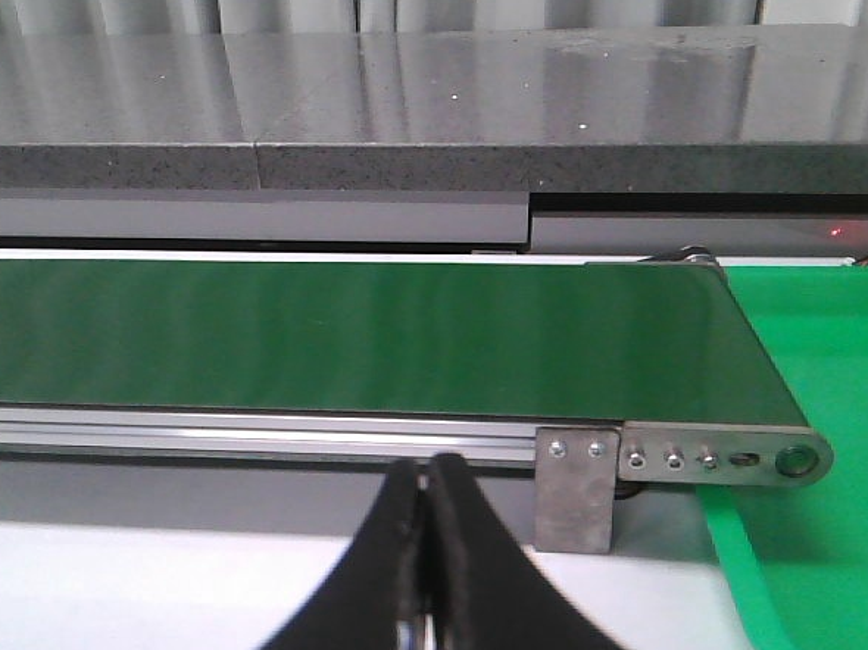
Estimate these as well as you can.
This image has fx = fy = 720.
(1) Measure how far the green tray near 805,553 is from the gripper's fingertips.
Solution: 27.5 cm.
